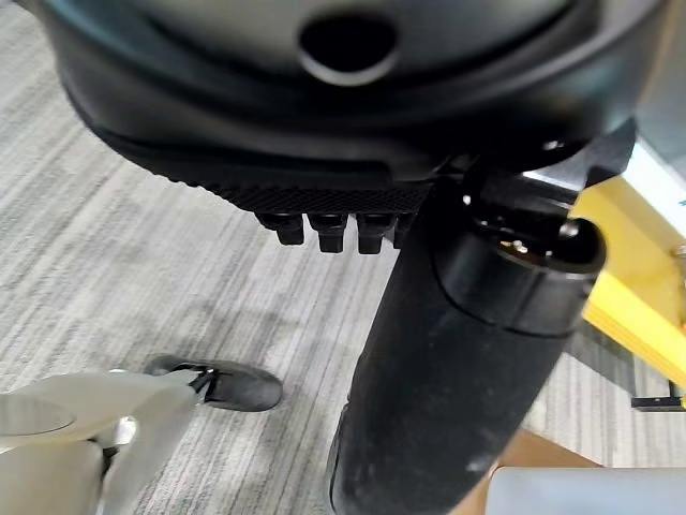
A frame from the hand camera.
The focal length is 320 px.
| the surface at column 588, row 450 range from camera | 77 centimetres |
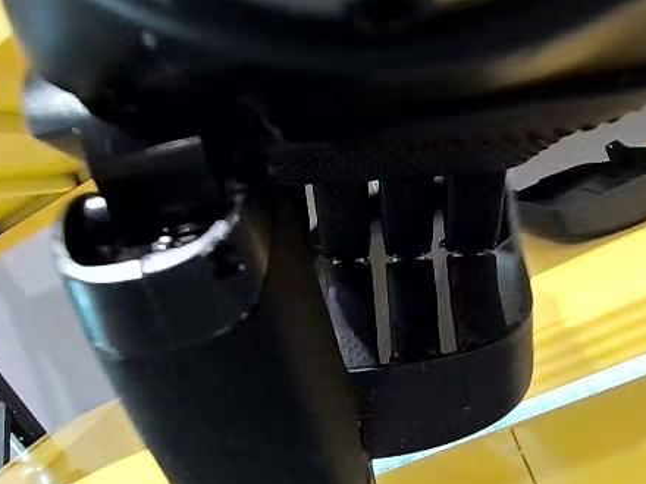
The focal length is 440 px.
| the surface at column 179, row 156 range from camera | 6 centimetres |
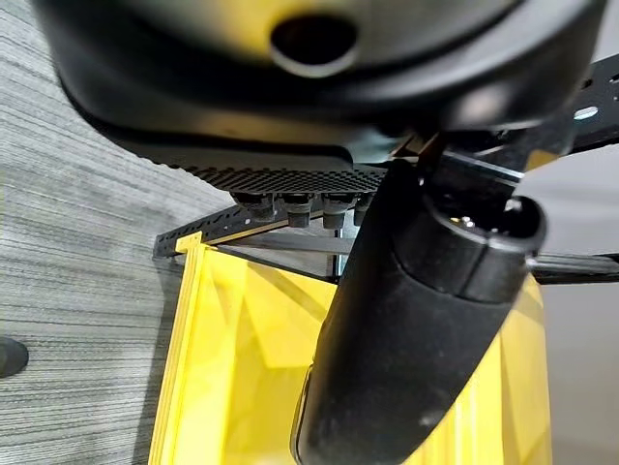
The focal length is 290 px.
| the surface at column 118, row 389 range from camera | 56 centimetres |
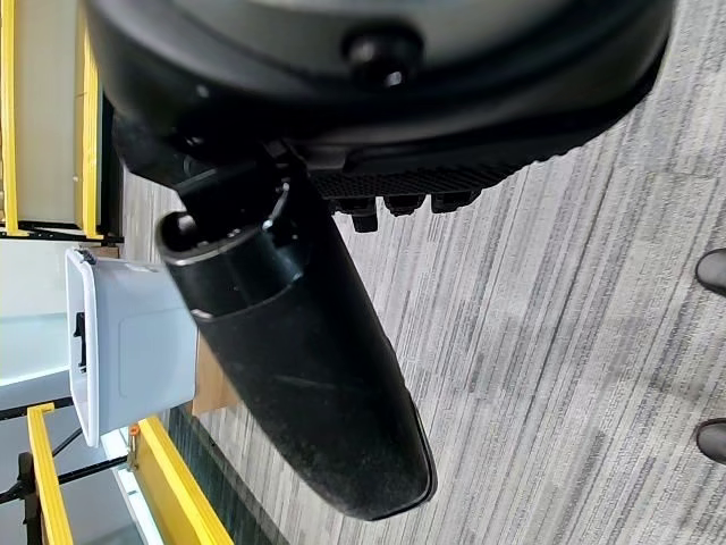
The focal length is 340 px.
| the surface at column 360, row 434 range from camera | 9 centimetres |
